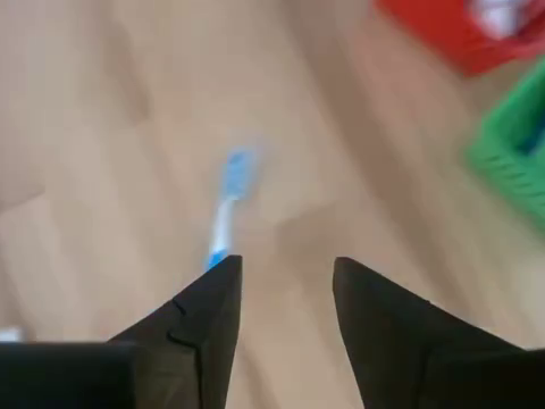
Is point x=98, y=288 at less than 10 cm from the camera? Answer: No.
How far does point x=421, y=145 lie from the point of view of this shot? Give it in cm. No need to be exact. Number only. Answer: 24
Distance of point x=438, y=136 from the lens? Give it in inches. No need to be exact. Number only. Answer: 10
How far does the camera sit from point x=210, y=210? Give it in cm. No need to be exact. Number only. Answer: 25
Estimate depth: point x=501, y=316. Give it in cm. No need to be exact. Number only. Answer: 23
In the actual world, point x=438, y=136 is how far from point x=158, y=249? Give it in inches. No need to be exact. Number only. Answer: 8
